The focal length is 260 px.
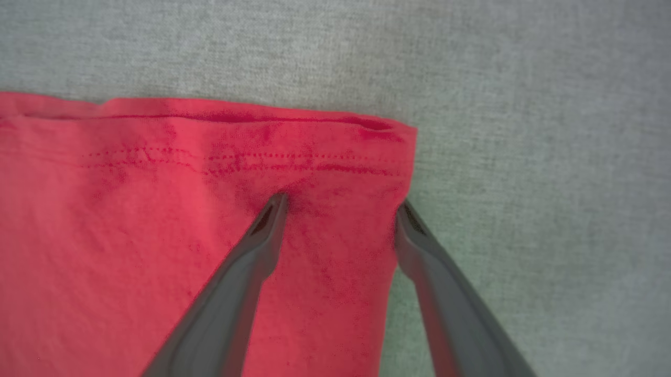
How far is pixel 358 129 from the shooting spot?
0.100 metres

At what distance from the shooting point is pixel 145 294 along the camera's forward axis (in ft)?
0.384

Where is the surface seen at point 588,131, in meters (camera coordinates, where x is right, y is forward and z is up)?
(0.103, 0.099, 0.022)

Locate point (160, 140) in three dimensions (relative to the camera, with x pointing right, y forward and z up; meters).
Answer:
(-0.073, 0.107, 0.019)

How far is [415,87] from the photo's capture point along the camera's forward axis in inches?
3.89

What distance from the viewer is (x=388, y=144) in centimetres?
10.1

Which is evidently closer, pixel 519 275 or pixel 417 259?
pixel 417 259

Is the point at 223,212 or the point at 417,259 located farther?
the point at 223,212

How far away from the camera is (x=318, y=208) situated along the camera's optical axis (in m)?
0.111

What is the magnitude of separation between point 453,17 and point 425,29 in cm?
1.2

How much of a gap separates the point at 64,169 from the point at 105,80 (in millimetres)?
45

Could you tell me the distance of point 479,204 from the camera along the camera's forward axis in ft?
0.336

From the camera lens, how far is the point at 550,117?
9.9cm

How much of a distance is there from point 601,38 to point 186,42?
0.545 feet

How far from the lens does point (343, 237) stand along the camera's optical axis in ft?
0.364

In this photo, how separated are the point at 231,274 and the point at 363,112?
0.073 m

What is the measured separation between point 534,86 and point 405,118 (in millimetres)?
52

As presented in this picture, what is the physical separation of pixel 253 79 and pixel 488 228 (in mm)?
112

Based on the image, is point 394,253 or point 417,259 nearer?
point 417,259

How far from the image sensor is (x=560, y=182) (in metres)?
0.101

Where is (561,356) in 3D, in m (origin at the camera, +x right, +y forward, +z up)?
(0.105, 0.112, -0.079)
